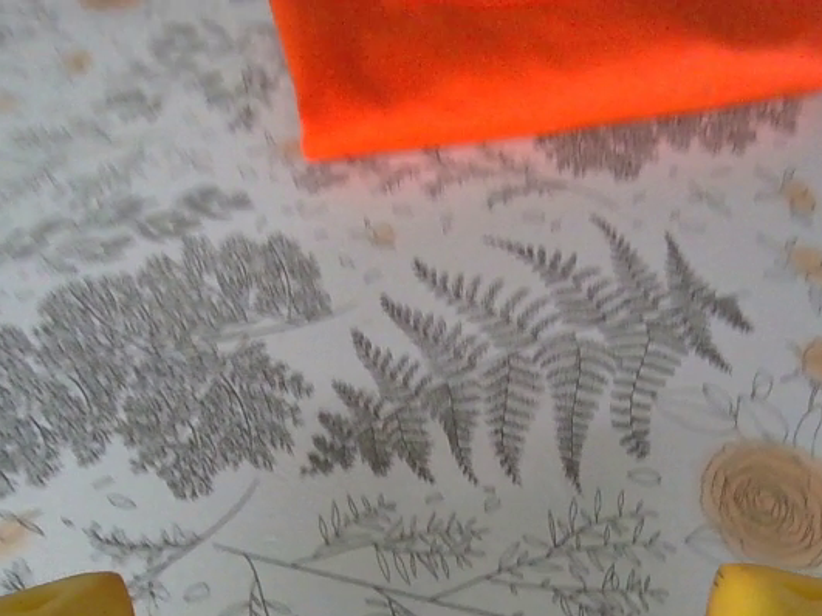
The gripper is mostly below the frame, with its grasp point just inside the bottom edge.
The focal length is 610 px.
**How far do I need to slide sideways to line up with the t-shirt at x=564, y=64?**
2.4 inches right

**Looking down the gripper's axis, how far ahead of the tips is the t-shirt at x=564, y=64?**
7.8 inches

**Does the hand have to go higher or lower in its camera image to point at the t-shirt at x=564, y=64?**
up

